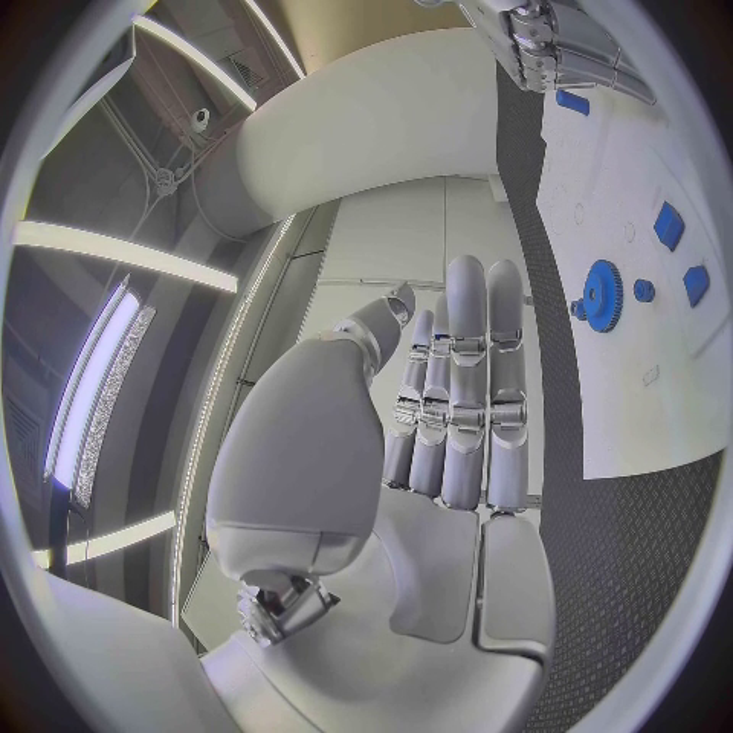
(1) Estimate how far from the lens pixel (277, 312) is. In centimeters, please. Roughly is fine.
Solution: 187
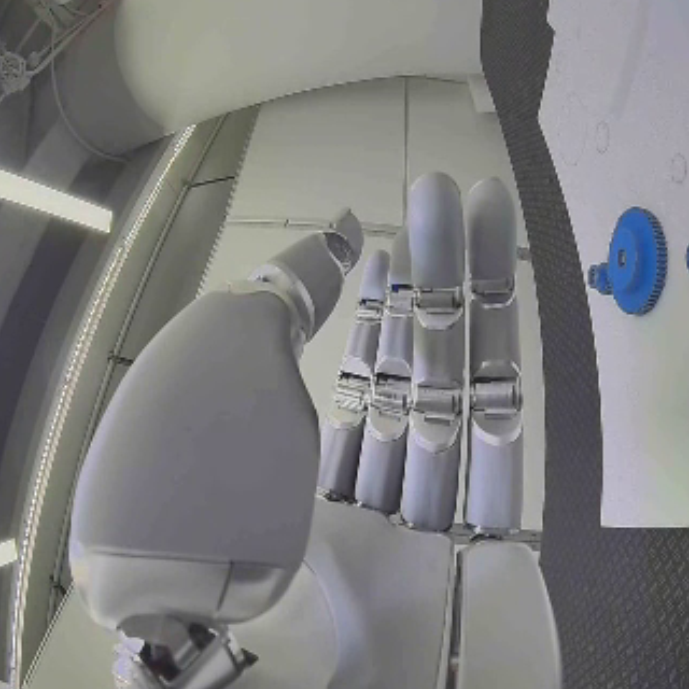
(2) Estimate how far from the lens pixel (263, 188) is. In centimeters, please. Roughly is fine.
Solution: 133
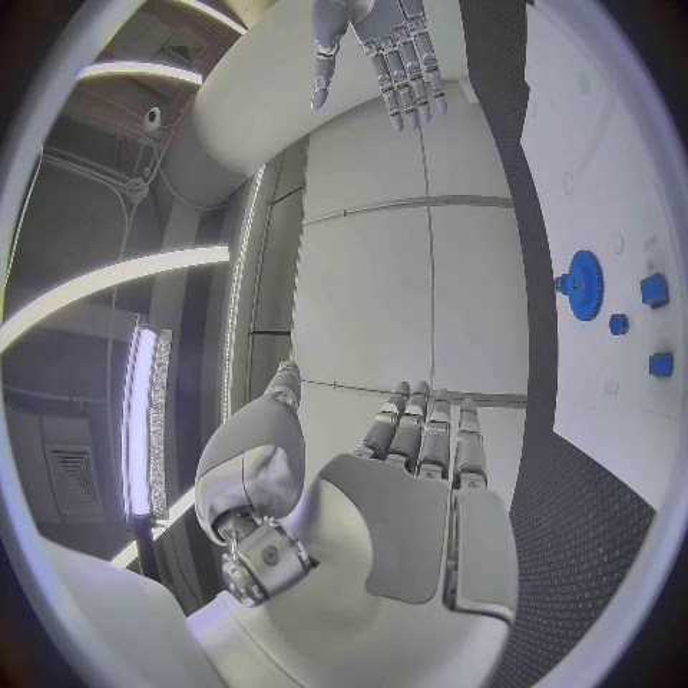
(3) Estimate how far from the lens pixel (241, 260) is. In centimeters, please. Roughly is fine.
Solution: 166
